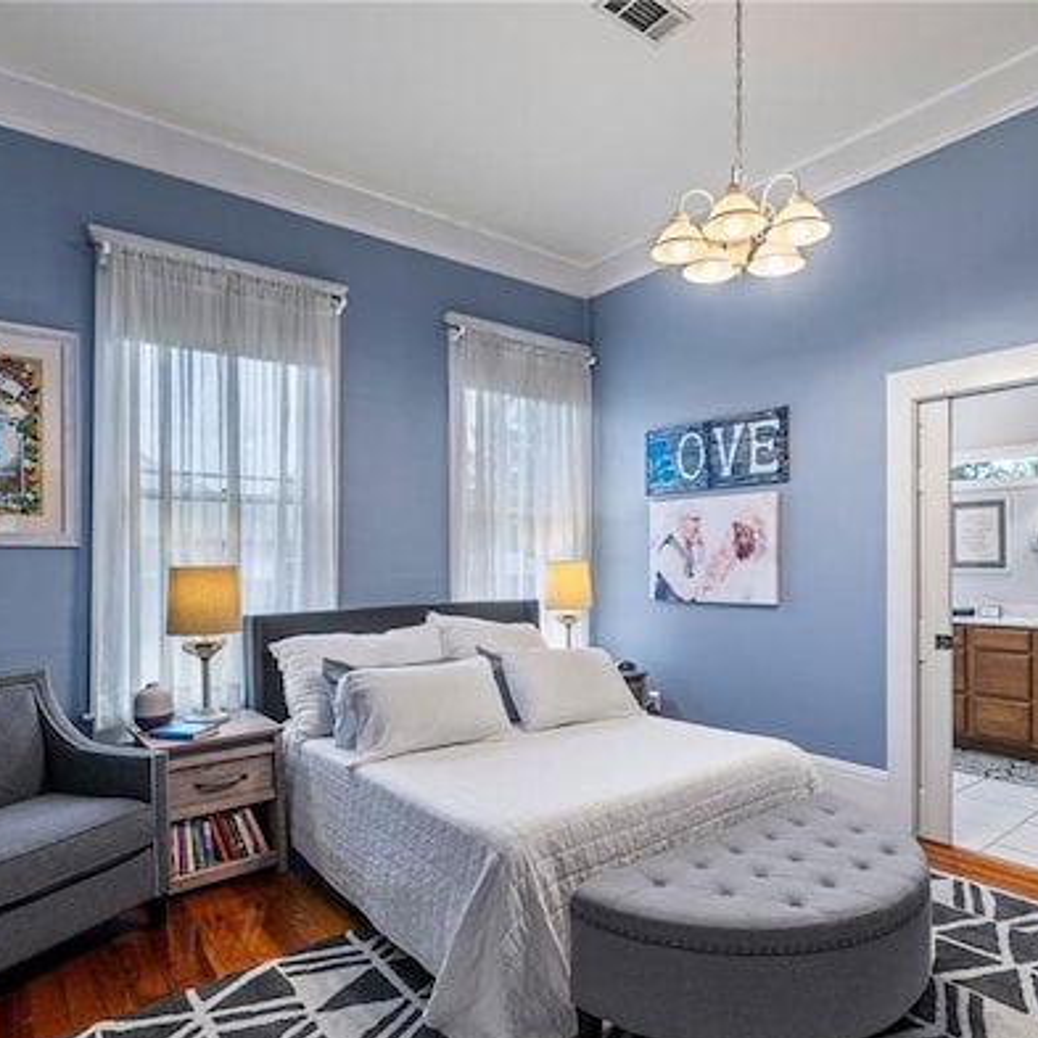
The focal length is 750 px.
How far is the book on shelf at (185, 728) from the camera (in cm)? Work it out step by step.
Opposite edges: (132, 729), (221, 728)
Real size ≈ 35.6 cm
Size in the image = √((221 - 132)² + (729 - 728)²) = 89 px
Distance from the camera = focal length · real size / size in the image = 750 · 35.6 / 89 = 300.0 cm
